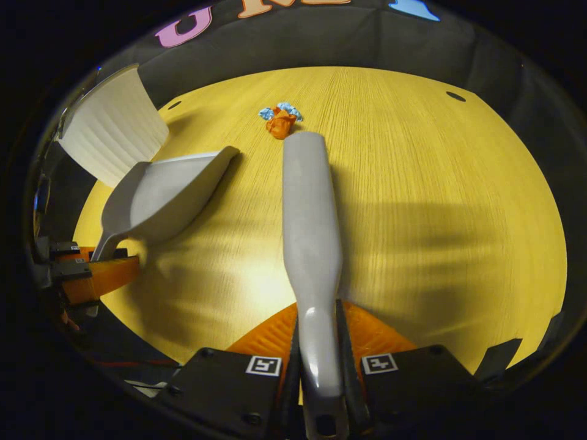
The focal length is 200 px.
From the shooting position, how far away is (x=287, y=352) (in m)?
0.078

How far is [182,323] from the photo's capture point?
0.528ft

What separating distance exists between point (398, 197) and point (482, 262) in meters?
0.120

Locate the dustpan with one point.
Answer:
[160,195]

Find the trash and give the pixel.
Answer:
(279,121)

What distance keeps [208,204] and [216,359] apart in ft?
0.604

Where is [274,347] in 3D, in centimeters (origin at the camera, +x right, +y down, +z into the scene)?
(-1.1, 7.2, 8.2)

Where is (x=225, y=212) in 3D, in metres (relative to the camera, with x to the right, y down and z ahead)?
(-0.070, -0.010, 0.203)

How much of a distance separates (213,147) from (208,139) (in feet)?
0.105

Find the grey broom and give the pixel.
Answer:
(306, 226)

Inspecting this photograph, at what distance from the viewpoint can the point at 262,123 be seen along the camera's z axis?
263mm

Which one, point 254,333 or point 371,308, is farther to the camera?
point 371,308

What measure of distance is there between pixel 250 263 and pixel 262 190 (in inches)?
3.32

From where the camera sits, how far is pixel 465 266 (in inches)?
5.21

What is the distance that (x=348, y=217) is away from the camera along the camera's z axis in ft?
0.580

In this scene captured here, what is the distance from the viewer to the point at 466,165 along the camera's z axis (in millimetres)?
178

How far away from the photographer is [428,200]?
0.169m

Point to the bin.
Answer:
[111,131]

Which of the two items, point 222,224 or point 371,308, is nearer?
point 371,308

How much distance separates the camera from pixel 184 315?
16.4 cm

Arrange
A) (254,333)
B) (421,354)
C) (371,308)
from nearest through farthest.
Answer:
(421,354) < (254,333) < (371,308)
